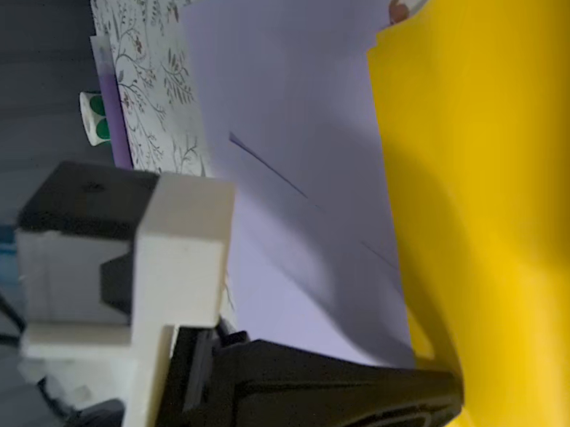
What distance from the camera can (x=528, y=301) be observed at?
118 millimetres

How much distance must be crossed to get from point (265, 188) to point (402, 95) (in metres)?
0.145

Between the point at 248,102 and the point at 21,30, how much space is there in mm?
424

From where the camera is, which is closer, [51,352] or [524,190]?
[524,190]

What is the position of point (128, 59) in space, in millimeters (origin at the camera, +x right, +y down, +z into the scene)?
(-135, -133, 496)

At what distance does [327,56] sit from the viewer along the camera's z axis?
0.700ft

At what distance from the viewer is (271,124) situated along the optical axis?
27.4 centimetres

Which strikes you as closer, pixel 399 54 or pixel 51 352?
pixel 51 352

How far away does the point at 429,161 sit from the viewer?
0.156 m

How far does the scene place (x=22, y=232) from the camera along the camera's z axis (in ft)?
0.424

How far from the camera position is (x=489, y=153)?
118 mm

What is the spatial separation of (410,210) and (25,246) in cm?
11.4

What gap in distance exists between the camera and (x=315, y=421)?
15.9cm

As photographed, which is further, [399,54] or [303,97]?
[303,97]

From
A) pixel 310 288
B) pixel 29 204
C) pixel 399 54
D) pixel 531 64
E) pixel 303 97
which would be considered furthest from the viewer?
pixel 310 288

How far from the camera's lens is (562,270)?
0.110 m

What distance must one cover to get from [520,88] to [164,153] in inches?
15.28

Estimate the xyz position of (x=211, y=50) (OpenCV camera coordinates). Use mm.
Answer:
(-41, -95, 322)

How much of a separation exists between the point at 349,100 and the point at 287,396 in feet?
0.364

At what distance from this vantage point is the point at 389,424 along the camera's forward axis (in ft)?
0.543

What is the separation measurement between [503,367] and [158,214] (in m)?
0.103

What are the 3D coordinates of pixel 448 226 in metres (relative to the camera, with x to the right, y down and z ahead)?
(0.054, 0.004, 0.152)

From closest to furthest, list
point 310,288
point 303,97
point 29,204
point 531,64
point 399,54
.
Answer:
point 531,64 → point 29,204 → point 399,54 → point 303,97 → point 310,288
